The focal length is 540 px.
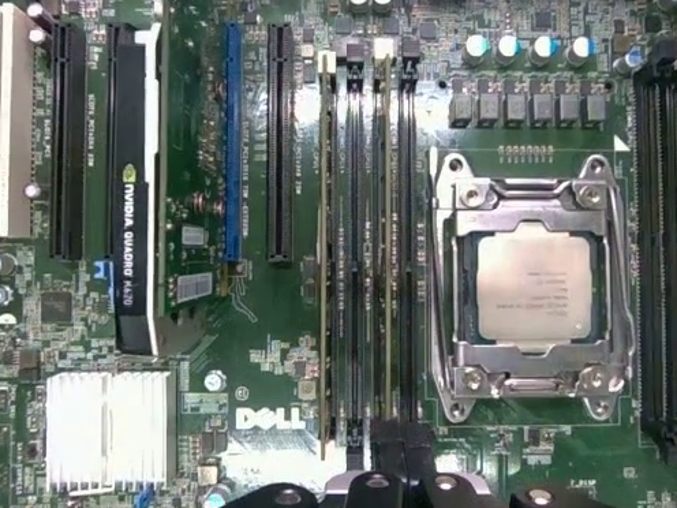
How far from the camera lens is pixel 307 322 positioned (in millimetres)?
210

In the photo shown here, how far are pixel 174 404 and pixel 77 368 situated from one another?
0.134 feet

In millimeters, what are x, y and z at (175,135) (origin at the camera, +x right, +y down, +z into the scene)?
(-44, -32, 148)

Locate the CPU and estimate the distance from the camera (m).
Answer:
(533,290), 0.200 m

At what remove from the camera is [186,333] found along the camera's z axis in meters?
0.17

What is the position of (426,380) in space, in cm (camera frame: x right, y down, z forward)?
(3.4, 4.8, 20.8)

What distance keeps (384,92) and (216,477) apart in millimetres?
159

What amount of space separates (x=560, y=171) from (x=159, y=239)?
0.15m

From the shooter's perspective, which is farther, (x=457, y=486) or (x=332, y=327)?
(x=332, y=327)

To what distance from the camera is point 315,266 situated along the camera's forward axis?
0.21m

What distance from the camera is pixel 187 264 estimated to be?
15.9 cm

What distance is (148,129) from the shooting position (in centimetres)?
14.2

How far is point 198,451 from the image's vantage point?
8.31 inches

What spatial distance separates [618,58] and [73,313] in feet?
0.78

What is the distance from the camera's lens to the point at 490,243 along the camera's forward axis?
0.661ft

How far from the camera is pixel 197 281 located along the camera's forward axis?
0.551 feet

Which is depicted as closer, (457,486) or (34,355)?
(457,486)
